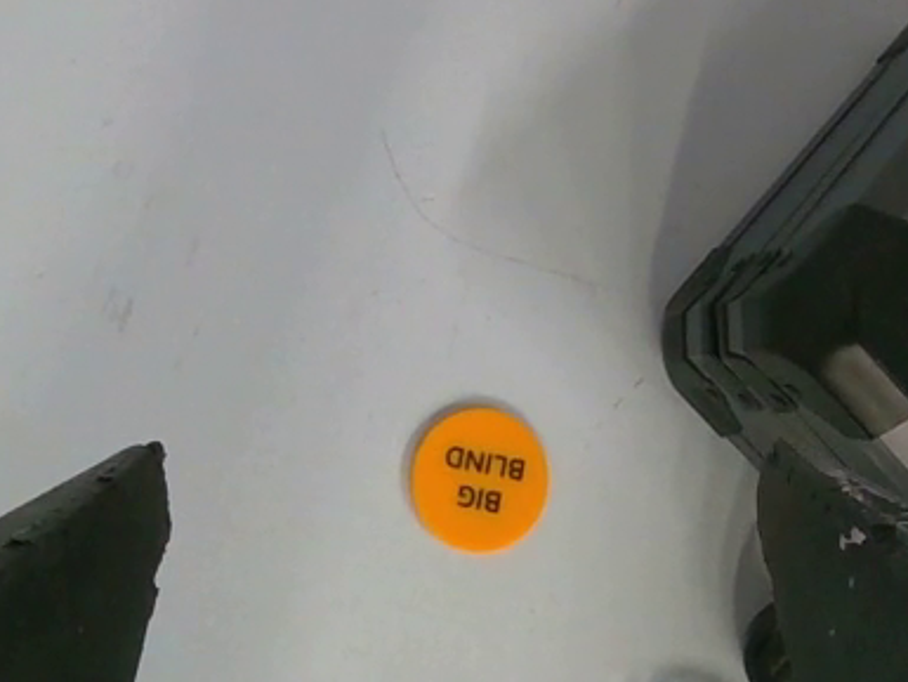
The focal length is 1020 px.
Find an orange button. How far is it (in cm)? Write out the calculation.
Pixel: (477, 477)
Endpoints: (478, 404), (478, 553)
Apparent span = 553 − 404 = 149 px
Physical span ≈ 5.0 cm
Distance from the camera = focal length × physical span ÷ apparent span = 1020 × 5.0 ÷ 149 = 34.2 cm
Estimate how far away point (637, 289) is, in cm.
37.4
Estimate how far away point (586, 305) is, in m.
0.367
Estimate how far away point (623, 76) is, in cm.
38.1
